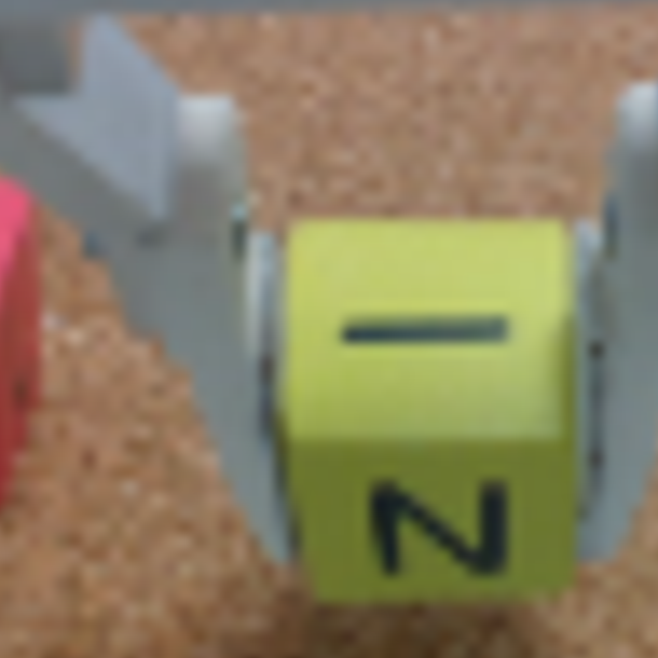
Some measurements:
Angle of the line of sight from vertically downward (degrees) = 52
